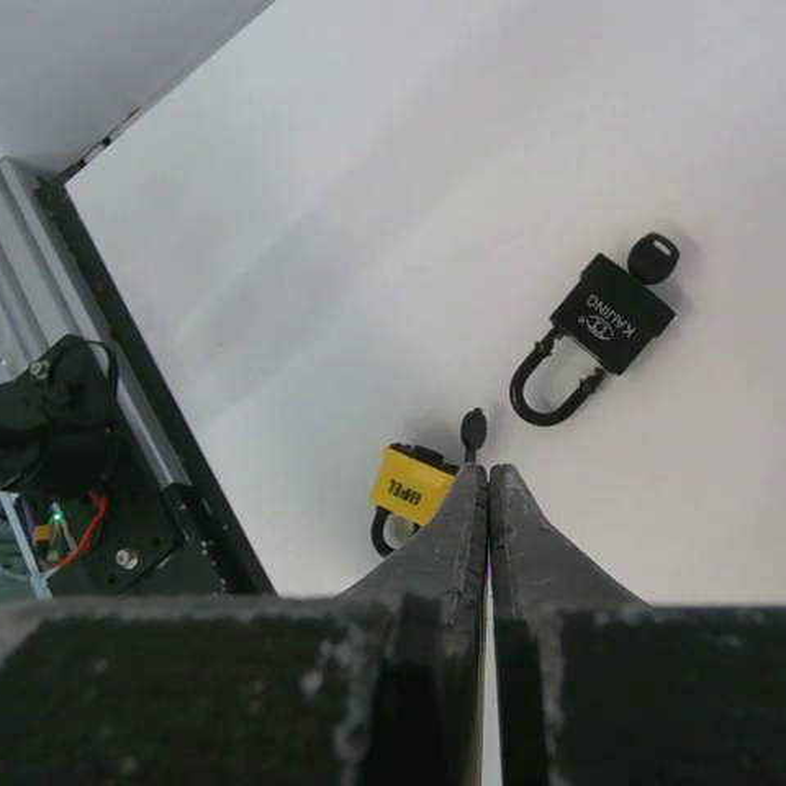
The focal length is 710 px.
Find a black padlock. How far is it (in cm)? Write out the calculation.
Position in the image: (613, 315)
Edges: (516, 412), (675, 246)
Apparent size = √((675 - 516)² + (412 - 246)²) = 230 px
Real size ≈ 13.3 cm
Depth = focal length · real size / apparent size = 710 · 13.3 / 230 = 41.1 cm
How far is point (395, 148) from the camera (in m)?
0.50
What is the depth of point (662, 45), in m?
0.46
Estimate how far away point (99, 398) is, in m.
0.48
